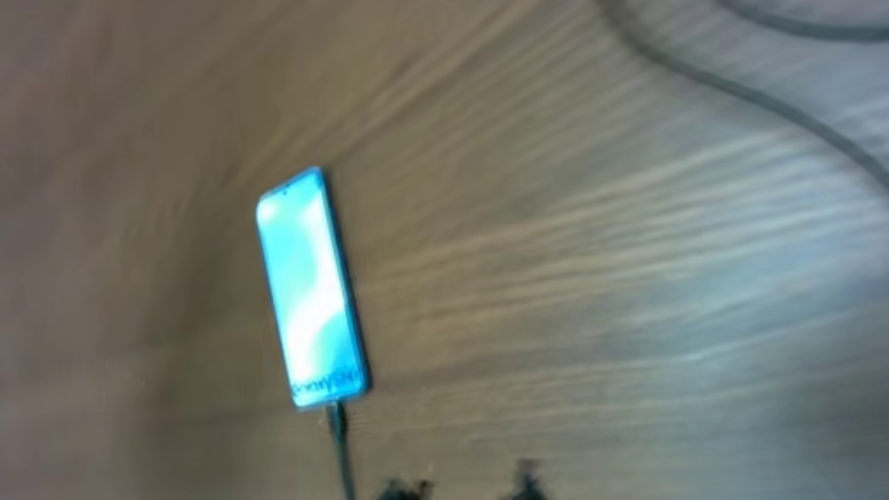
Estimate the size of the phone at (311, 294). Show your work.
True size ≈ 16.1 cm
Endpoints: (289, 182), (333, 400)
Size in pixels = √((333 − 289)² + (400 − 182)²) = 222 px
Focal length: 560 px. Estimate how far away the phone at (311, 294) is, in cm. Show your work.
Distance = focal length × true size ÷ size in pixels = 560 × 16.1 ÷ 222 = 40.6 cm
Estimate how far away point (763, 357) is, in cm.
25.7
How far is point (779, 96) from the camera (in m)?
0.250
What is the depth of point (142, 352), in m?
0.534
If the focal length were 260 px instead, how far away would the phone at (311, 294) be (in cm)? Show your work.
Distance = focal length × true size ÷ size in pixels = 260 × 16.1 ÷ 222 = 18.9 cm
